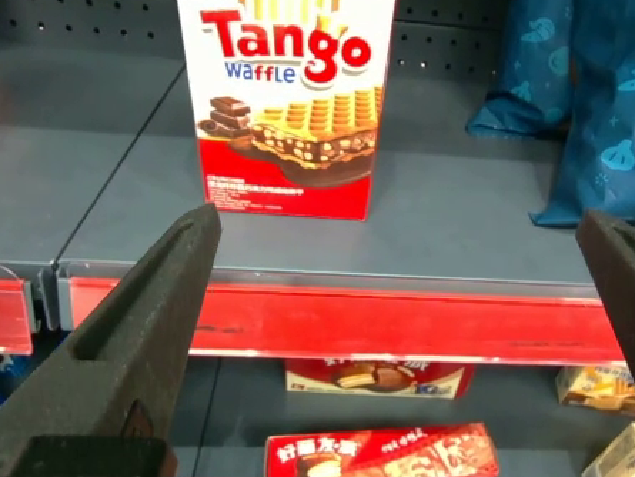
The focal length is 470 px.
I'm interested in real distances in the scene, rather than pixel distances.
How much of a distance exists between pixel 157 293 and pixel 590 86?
0.339 m

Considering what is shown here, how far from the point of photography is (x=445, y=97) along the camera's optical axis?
1.534ft

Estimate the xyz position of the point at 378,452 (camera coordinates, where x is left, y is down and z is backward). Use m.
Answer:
(-0.071, 0.243, -0.525)

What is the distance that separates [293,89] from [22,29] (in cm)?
38.4

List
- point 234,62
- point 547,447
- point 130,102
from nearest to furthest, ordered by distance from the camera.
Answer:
point 234,62 → point 130,102 → point 547,447

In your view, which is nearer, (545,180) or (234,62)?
(234,62)

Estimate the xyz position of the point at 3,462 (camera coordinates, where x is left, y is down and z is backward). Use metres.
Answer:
(0.040, 0.029, -0.065)

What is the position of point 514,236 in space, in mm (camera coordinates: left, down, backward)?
(-134, -1, -304)

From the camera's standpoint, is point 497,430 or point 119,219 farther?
point 497,430

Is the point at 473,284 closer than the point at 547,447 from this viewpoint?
Yes

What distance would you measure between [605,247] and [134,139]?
0.359 m

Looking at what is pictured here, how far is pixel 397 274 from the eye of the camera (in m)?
0.273

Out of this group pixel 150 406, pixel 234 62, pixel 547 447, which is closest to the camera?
pixel 150 406

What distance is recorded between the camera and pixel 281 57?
25.2 centimetres

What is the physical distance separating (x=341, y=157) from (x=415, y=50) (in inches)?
10.71

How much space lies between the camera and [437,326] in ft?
0.913

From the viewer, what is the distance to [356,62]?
24.9 cm

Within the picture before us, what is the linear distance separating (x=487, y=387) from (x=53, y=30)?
0.724 m

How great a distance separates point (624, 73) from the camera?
277 mm

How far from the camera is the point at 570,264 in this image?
28.4cm

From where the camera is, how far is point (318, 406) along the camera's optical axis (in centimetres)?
69.4

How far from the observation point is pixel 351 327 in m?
0.280

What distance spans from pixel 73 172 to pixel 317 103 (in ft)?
0.620
